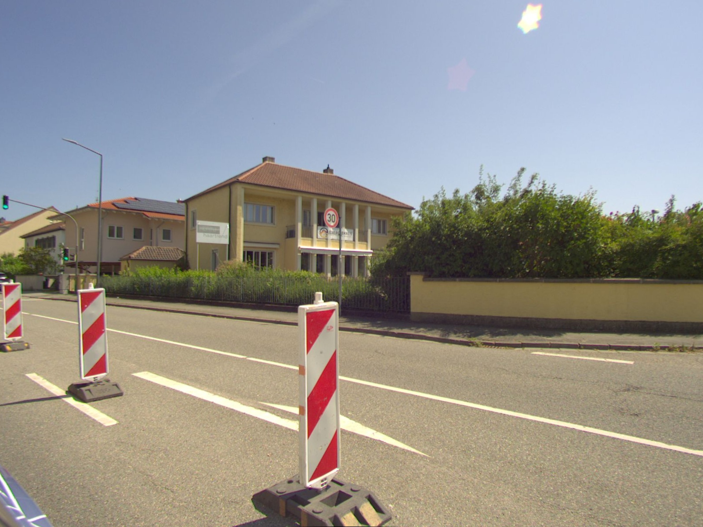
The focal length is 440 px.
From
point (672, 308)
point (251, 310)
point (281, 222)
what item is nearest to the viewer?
point (672, 308)

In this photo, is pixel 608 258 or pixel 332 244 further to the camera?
pixel 332 244

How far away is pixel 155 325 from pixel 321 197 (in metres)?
18.8

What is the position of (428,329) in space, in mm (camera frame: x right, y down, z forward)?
(1861, 1542, 10609)

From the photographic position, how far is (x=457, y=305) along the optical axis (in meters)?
11.2

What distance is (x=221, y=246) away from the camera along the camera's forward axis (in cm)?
2764

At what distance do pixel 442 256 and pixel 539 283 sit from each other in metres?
2.50

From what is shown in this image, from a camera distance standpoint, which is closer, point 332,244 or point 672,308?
point 672,308

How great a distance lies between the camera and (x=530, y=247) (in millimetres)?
12469

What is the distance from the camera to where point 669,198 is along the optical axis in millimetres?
10031

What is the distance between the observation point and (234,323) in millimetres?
12949

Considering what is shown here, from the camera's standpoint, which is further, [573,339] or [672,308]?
[672,308]

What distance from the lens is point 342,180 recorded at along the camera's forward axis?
3640 centimetres

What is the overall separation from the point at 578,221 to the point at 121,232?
47049 millimetres

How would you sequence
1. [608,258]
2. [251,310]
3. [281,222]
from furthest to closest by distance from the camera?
1. [281,222]
2. [251,310]
3. [608,258]

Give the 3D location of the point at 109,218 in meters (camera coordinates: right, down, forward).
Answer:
(-20.61, -3.72, 37.21)

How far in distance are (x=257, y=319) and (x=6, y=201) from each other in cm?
2394

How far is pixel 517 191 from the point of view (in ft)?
38.8

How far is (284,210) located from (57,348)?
878 inches

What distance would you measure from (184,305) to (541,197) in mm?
16142

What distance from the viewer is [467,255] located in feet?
38.1

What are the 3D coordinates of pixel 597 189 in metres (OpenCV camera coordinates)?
(5.86, -1.72, 10.49)

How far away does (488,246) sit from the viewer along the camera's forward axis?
1103cm
